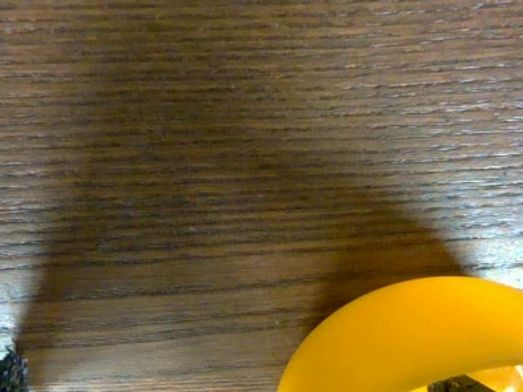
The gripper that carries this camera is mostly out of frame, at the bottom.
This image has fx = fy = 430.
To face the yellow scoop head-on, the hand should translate 4 cm to the right and 2 cm up.
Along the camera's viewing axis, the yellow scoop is 8 cm out.
